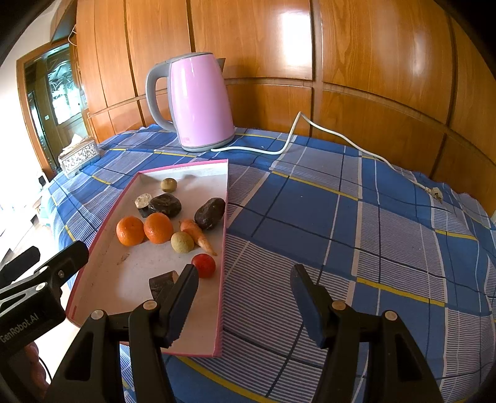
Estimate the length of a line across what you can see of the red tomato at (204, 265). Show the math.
True size ≈ 2.6 cm
Edges: (198, 254), (211, 276)
Apparent size = √((211 - 198)² + (276 - 254)²) = 26 px
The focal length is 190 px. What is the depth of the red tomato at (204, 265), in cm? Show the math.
Depth = focal length × true size / apparent size = 190 × 2.6 / 26 = 19.0 cm
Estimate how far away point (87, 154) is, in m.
0.51
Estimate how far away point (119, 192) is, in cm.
33.9
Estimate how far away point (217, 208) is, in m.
0.23
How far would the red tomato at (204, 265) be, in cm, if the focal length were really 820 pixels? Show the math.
Depth = focal length × true size / apparent size = 820 × 2.6 / 26 = 82.0 cm
